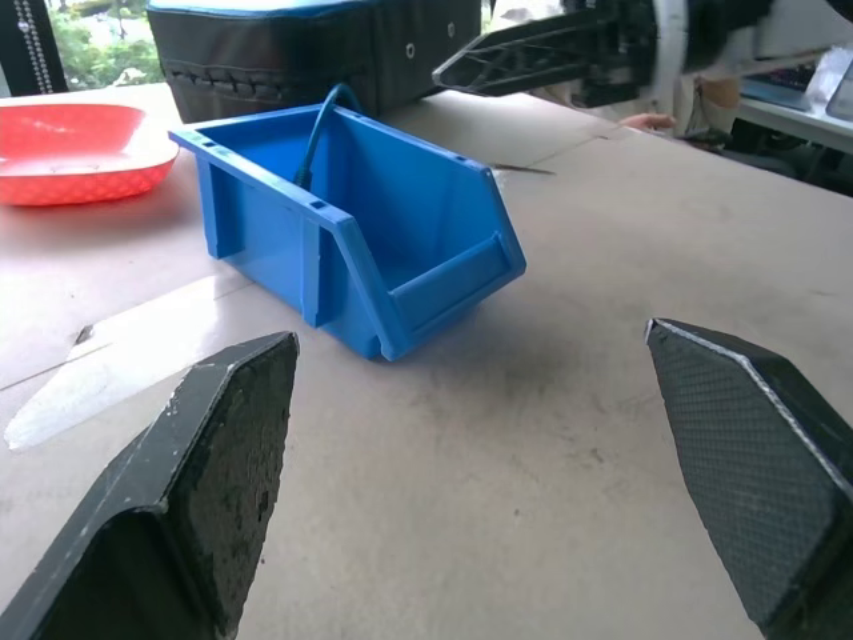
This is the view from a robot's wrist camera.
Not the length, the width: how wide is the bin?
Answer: 16.4 cm
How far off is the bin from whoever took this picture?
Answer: 30.1 cm
